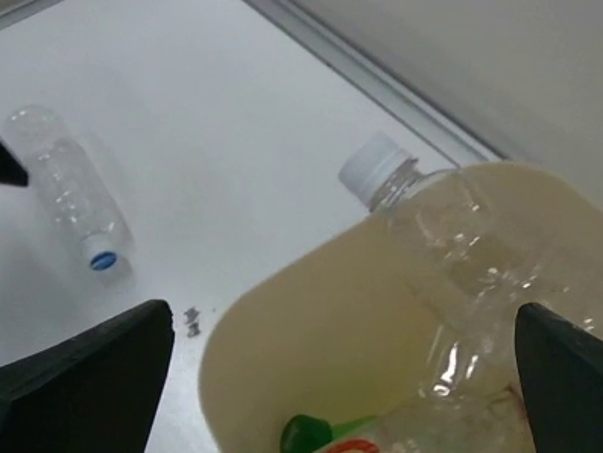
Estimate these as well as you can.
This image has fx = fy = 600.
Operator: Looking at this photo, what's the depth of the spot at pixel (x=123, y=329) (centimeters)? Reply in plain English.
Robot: Around 12.6 cm.
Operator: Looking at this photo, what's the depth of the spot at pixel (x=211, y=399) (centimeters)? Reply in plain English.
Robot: Around 25.3 cm.
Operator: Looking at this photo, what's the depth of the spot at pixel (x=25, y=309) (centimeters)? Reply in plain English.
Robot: Around 58.9 cm.
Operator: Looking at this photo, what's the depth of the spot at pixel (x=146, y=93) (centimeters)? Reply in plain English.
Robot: Around 74.4 cm.
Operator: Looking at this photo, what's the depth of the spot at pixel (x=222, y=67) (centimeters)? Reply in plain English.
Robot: Around 75.9 cm.
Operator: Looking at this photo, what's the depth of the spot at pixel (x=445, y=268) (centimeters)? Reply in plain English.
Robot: Around 29.1 cm.
